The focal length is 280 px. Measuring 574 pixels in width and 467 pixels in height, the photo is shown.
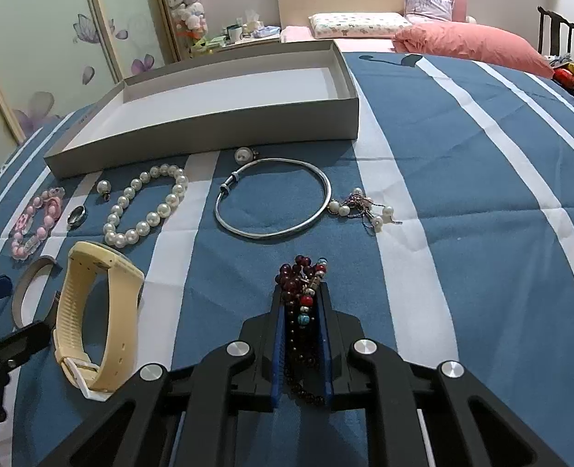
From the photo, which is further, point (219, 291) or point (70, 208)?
point (70, 208)

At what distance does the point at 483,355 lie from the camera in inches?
3.83

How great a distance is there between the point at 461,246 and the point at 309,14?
2171 millimetres

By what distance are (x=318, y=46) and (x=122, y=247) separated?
33.1 cm

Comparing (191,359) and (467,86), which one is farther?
(467,86)

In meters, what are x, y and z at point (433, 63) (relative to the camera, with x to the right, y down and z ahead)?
(0.211, -0.246, 0.321)

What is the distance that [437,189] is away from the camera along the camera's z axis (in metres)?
0.164

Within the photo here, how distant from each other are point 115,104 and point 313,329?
0.424 m

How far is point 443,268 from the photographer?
0.423 feet

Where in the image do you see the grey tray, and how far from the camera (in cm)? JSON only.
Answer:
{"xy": [209, 130], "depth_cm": 20.2}

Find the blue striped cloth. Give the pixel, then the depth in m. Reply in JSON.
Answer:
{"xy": [486, 246], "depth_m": 0.132}

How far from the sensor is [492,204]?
0.490 ft

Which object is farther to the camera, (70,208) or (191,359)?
(70,208)

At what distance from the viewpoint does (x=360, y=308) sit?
0.408 ft

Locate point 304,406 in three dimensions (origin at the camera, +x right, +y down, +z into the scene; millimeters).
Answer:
(6, 71, 101)

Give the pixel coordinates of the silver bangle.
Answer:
(274, 199)

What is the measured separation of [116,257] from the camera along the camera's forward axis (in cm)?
11.9

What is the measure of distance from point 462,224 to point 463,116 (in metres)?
0.148

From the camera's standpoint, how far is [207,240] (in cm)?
16.2

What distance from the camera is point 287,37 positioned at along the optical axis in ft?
4.963
